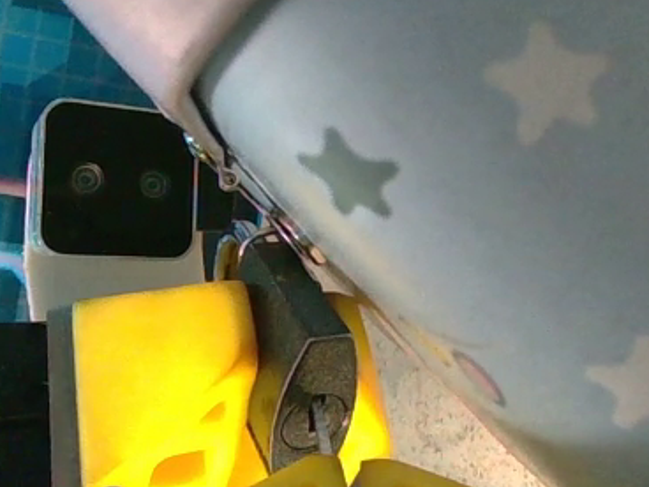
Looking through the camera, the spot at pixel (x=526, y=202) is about 53 mm away.
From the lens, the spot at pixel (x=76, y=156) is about 187 mm away.
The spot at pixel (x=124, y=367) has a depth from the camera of 110 mm.
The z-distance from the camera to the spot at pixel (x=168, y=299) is 112 mm.
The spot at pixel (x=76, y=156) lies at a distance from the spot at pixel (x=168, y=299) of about 92 mm.
